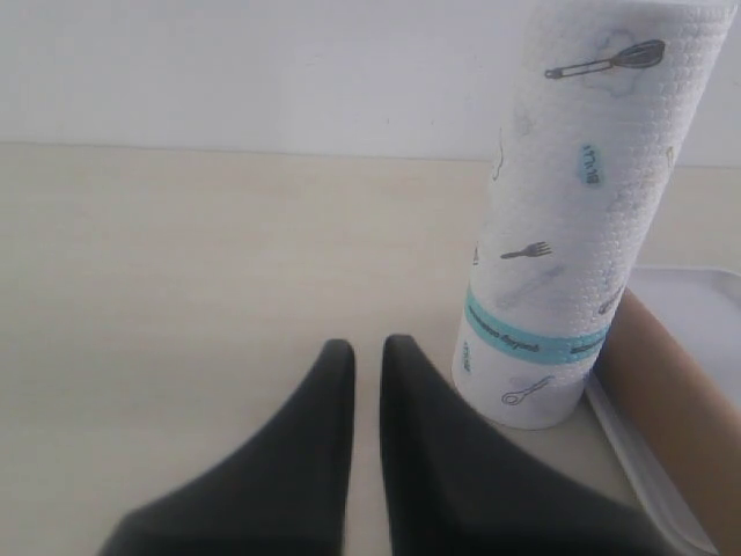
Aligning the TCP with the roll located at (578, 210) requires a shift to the right.
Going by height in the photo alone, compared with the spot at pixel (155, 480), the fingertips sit higher.
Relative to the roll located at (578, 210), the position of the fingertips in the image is lower.
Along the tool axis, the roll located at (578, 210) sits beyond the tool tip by 14.8 cm.
